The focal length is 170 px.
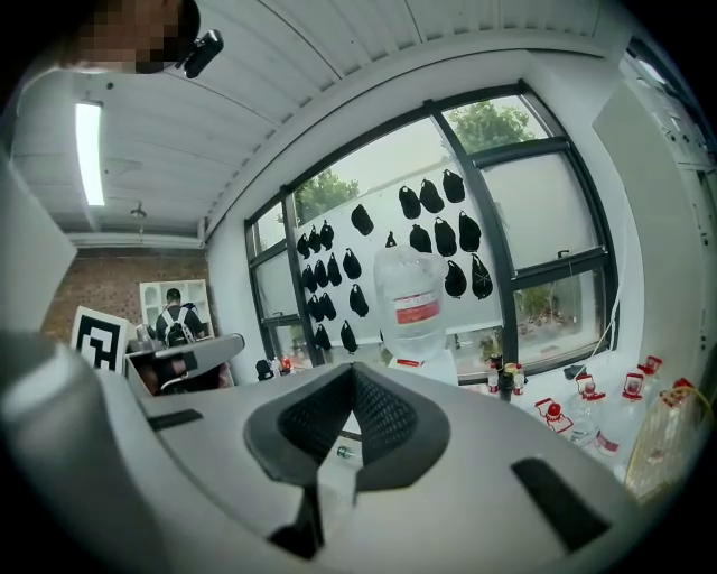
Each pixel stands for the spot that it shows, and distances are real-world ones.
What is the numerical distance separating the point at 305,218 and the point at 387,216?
897 millimetres

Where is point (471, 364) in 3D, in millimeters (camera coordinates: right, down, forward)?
(832, 616, 1039)

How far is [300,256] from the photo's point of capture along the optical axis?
1.656 m

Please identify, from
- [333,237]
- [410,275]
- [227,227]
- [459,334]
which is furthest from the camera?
[227,227]

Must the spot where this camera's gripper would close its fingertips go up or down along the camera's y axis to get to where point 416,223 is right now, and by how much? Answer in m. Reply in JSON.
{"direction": "up", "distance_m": 0.461}

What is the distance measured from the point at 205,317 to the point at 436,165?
3.370 metres

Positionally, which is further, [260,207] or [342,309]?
[260,207]

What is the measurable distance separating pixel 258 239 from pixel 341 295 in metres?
1.544

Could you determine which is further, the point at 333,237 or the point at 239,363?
the point at 239,363

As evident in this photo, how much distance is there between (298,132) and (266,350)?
2.461 metres

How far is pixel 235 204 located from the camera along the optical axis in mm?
1800

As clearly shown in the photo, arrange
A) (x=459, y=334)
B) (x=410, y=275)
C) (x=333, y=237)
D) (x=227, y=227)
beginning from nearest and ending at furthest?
(x=410, y=275)
(x=459, y=334)
(x=333, y=237)
(x=227, y=227)

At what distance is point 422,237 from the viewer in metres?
1.098

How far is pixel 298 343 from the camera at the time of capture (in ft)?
5.895

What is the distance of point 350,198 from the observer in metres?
1.382

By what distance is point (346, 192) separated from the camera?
1404mm

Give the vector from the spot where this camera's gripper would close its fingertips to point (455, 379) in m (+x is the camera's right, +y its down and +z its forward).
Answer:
(0.354, 0.297, 0.400)

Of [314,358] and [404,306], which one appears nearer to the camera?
[404,306]

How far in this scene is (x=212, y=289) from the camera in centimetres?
232.2

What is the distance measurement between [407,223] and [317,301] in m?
1.046

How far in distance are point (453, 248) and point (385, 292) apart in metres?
0.693

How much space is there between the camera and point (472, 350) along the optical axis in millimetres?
1033

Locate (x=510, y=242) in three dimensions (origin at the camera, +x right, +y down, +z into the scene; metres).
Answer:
(0.939, -0.240, 0.824)

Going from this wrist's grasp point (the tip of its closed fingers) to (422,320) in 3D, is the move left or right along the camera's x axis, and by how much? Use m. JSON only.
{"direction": "right", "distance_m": 0.242}

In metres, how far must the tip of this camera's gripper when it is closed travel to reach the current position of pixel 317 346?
1.675

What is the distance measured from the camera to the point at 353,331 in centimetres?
143.9

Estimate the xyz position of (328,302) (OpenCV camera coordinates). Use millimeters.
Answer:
(-270, 189, 1529)
